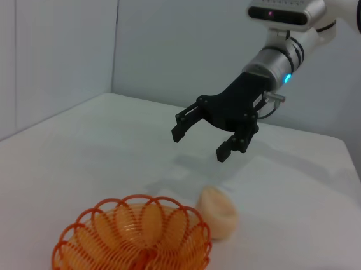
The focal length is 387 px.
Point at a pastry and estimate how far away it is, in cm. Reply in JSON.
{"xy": [220, 213], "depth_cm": 45.1}
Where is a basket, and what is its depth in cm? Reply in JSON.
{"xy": [150, 202], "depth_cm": 42.9}
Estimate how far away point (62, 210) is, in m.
0.481
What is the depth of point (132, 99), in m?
0.992
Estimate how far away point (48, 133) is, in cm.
70.3
